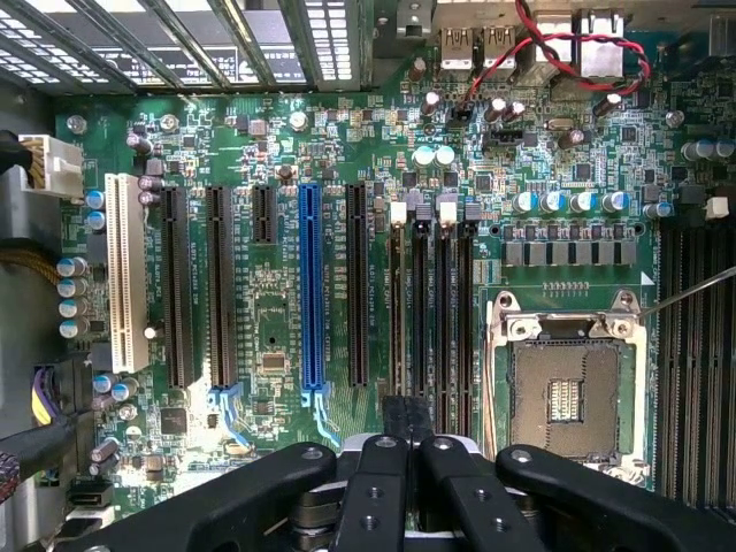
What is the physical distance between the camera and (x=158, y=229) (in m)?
0.202

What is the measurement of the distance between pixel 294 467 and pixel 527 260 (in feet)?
0.477

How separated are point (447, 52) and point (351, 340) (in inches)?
5.03

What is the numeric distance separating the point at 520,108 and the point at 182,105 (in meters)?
0.147

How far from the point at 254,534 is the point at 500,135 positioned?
17.4cm

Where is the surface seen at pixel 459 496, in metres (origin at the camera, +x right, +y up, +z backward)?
(0.018, -0.041, -0.085)

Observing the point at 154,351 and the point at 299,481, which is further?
the point at 154,351

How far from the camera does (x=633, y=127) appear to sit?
0.202 meters

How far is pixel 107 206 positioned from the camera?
187 millimetres

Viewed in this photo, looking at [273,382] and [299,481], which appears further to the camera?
[273,382]

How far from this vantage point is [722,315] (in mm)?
206

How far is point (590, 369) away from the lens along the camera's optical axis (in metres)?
0.207

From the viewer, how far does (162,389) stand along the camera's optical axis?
0.679 feet

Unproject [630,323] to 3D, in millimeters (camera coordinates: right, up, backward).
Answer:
(119, -19, -202)

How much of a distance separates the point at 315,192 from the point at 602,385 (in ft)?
0.516

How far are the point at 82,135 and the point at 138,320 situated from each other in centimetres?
8.6

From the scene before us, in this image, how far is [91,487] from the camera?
0.671 ft

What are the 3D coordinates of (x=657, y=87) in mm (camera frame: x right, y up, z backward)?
(131, 87, -202)

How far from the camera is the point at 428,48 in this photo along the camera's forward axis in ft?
0.638

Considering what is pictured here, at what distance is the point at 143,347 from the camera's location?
0.650 ft
